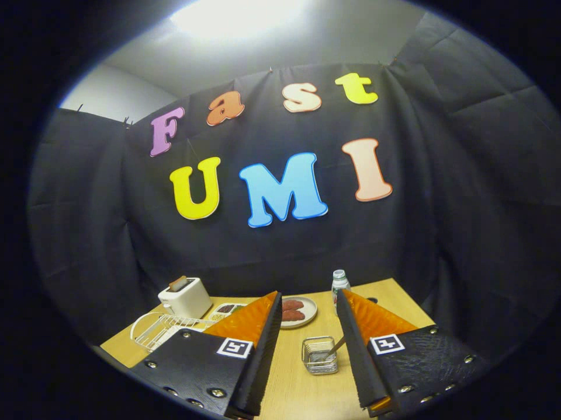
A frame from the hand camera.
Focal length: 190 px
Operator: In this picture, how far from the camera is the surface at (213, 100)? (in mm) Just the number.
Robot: 893
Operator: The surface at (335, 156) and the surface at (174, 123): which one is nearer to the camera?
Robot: surface at (335, 156)
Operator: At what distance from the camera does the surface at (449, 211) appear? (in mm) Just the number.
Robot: 570
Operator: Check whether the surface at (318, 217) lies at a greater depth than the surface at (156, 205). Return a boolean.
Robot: False
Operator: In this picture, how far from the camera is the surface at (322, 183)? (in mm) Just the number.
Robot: 784
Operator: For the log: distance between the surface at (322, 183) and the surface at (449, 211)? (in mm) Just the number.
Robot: 582
